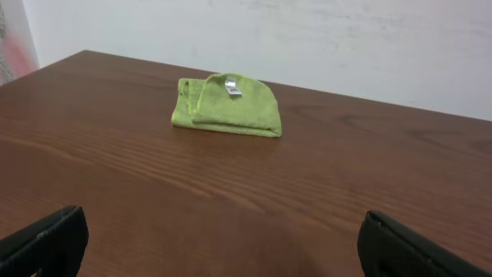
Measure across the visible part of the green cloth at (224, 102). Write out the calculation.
Physical size ≈ 16.0 cm
Opposite edges: (178, 97), (277, 108)
Apparent size = √((277 - 178)² + (108 - 97)²) = 100 px
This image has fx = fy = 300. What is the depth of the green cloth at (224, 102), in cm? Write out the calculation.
Depth = focal length · physical size / apparent size = 300 · 16.0 / 100 = 48.0 cm
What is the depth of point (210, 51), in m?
0.679
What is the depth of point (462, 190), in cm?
37.2
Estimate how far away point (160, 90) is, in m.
0.571
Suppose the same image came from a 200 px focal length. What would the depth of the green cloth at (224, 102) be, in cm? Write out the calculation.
Depth = focal length · physical size / apparent size = 200 · 16.0 / 100 = 32.0 cm
